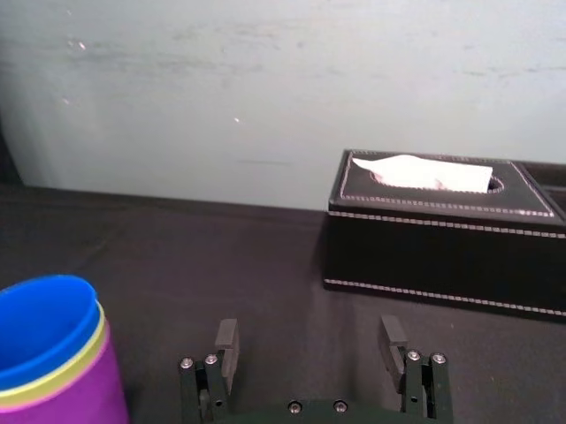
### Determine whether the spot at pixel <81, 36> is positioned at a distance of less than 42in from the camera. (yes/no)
Yes.

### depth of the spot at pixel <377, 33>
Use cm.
56.7cm.

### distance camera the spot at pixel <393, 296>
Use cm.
31.7cm.

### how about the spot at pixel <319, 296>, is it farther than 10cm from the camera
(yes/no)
Yes.

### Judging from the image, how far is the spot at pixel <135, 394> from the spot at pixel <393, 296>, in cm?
22.4cm.

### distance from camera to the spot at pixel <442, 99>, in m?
0.595m.

